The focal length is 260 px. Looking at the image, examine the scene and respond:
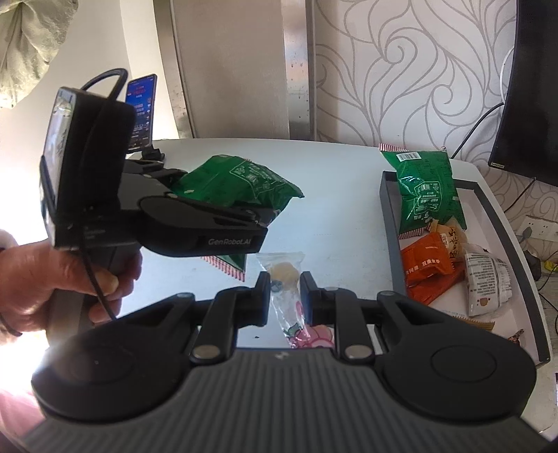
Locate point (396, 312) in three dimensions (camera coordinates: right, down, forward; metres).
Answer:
(0.036, 0.031, 0.072)

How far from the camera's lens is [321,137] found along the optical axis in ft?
2.150

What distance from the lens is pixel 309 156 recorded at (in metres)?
0.484

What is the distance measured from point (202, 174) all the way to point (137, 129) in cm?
34.7

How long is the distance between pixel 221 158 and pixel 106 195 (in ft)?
0.481

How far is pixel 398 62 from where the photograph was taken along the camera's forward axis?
18.45 inches

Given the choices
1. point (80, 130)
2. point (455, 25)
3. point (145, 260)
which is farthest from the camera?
point (455, 25)

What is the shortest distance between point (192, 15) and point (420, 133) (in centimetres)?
63.9

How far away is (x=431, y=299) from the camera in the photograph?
0.746 ft

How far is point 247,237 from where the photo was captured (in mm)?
166

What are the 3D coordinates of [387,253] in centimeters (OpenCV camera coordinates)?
(12.7, 4.8, 29.5)

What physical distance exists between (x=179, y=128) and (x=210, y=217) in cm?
63.2

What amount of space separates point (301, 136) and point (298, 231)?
340 mm

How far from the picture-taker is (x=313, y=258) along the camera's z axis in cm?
29.8

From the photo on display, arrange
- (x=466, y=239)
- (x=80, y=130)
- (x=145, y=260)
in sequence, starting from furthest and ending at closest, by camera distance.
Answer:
(x=145, y=260) > (x=466, y=239) > (x=80, y=130)

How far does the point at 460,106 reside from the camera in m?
0.479

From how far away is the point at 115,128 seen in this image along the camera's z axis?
87mm

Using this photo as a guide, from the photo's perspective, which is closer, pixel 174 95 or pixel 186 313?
pixel 186 313

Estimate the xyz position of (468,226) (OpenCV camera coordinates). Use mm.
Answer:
(275, 19, 315)

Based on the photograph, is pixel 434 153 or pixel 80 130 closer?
pixel 80 130

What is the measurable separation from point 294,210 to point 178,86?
49.9cm

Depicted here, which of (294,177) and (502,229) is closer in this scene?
(502,229)

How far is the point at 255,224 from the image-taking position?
176 mm
